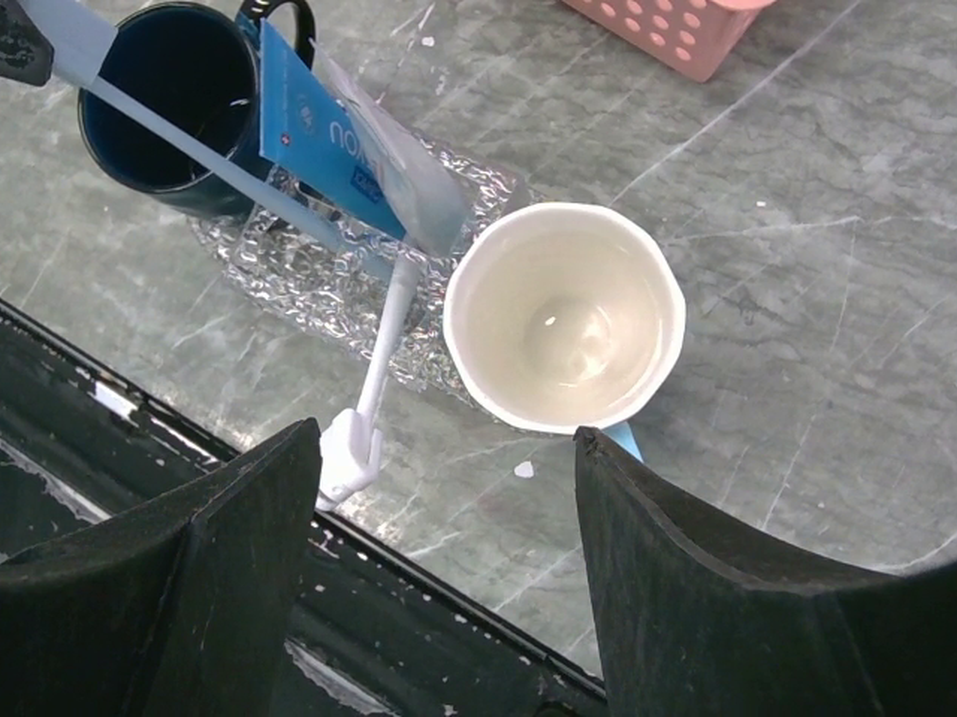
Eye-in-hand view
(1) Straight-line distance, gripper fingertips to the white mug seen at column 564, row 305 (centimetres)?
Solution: Roughly 14.9 centimetres.
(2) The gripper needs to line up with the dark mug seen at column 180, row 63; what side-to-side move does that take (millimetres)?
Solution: Left: 141 millimetres.
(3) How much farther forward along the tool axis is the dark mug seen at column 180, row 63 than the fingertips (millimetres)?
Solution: Roughly 241 millimetres.
